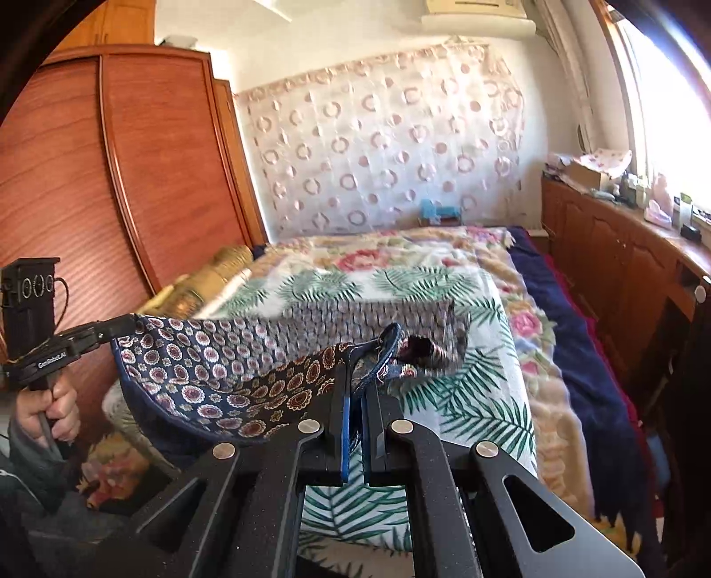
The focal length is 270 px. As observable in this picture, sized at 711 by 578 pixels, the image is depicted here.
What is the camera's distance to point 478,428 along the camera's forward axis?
26.1 cm

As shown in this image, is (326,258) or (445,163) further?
(445,163)

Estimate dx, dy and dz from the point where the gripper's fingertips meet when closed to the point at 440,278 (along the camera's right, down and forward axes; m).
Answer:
(0.177, -0.088, 0.420)

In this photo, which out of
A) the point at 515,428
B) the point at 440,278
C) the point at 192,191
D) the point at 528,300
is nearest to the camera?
the point at 515,428

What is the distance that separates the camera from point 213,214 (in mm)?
1243

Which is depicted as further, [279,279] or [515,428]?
[279,279]

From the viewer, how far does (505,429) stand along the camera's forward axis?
25.2 centimetres

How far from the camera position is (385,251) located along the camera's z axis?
54.28 inches

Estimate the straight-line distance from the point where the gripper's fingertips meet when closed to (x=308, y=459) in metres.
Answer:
0.060

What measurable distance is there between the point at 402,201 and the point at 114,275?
6.500ft

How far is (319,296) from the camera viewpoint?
56.0 centimetres

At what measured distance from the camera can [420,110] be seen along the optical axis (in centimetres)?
165.1

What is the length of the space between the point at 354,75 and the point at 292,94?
1.759 ft

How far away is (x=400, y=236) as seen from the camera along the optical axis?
58.84 inches

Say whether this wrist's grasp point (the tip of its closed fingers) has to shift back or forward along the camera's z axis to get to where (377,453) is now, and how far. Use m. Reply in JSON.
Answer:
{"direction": "back", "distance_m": 0.055}

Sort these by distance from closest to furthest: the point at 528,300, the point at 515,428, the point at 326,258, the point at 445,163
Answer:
the point at 515,428, the point at 528,300, the point at 326,258, the point at 445,163

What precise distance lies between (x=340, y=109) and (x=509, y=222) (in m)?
1.587

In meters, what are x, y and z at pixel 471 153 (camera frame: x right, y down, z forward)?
(0.884, -1.118, 1.721)

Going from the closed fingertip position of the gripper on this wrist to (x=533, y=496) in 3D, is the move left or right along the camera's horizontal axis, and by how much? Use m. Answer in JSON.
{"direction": "right", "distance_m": 0.046}

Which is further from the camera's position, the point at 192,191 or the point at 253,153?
the point at 253,153

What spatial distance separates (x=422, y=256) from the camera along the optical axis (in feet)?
4.117

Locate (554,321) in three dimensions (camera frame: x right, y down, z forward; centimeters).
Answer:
(62.5, 5.2, 69.9)

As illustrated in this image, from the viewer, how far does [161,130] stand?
0.817 metres

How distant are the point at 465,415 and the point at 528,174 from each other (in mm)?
2141

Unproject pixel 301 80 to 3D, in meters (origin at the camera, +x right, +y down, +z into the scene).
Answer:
(-0.410, -1.803, 1.687)

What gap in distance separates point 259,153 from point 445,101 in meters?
1.609

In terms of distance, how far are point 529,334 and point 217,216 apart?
144.0cm
